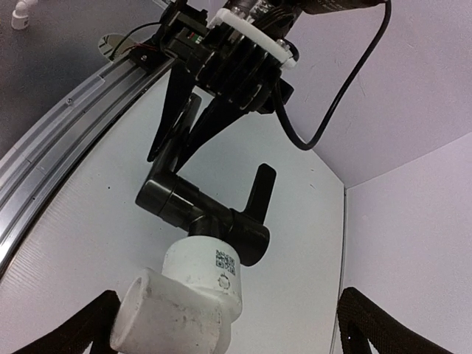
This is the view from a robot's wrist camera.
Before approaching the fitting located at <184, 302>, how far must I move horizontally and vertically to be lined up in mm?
left by 17 mm, up by 18 mm
